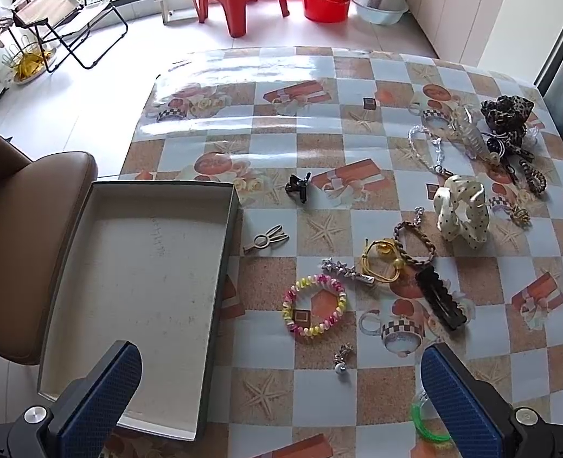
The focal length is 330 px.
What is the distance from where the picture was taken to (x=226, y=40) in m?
1.548

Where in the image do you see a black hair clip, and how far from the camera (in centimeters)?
(441,299), 34.8 centimeters

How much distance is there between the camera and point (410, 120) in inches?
18.80

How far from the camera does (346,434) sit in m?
0.290

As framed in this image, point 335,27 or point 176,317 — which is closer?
point 176,317

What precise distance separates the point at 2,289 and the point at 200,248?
0.499 m

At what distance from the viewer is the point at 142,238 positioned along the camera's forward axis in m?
0.398

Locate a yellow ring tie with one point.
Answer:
(379,259)

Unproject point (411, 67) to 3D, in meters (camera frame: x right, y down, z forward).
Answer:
(0.236, -0.297, 0.528)

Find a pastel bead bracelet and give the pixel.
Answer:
(315, 307)

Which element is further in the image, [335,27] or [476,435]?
[335,27]

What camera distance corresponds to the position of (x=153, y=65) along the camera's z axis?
4.895 feet

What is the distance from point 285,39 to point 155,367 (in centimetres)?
164.6

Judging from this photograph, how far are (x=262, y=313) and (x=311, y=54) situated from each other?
0.458 m

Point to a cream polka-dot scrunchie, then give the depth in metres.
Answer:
(461,211), 0.366 metres

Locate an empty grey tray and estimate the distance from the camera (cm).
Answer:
[146,289], 36.7 cm

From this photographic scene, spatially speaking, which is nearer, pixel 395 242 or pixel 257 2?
pixel 395 242

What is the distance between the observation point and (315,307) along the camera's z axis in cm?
35.7

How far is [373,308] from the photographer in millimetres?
352

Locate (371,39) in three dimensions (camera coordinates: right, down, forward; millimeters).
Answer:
(467, -997, 1508)

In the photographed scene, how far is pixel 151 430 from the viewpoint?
274mm

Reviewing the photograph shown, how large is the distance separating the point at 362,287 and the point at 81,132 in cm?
148.0

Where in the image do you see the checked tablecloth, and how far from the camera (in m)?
(330, 137), 0.465 m
